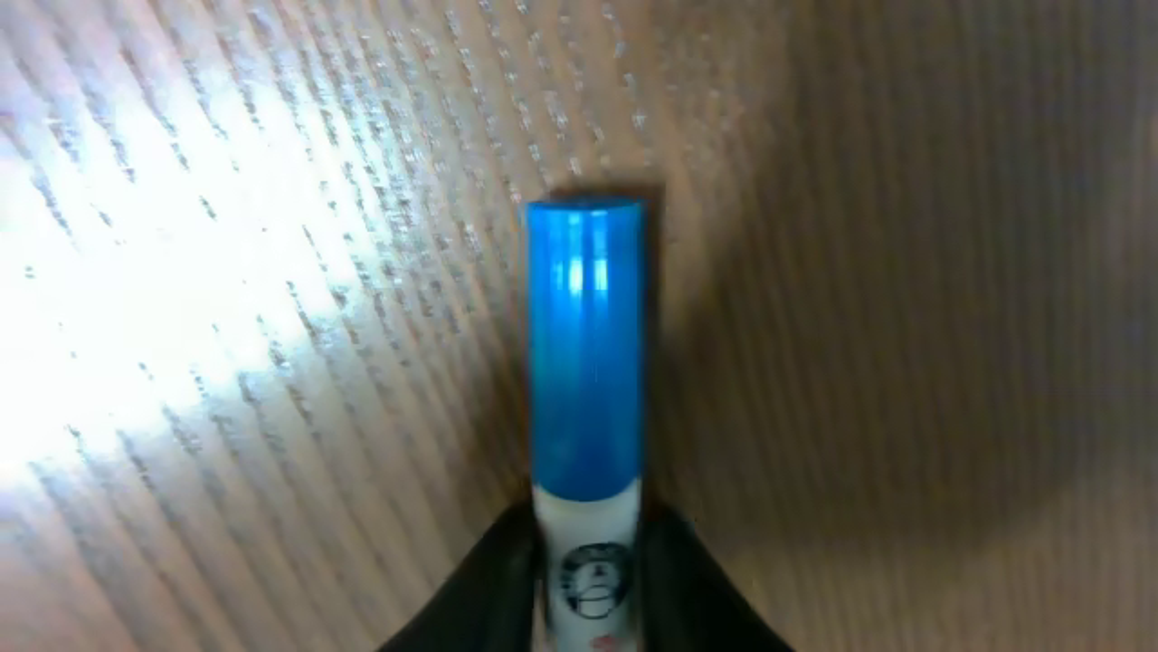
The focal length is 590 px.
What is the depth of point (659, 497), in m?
0.096
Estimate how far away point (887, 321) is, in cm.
8.9
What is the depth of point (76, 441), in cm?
8.5
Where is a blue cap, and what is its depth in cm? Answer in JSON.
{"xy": [585, 241], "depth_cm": 7.0}
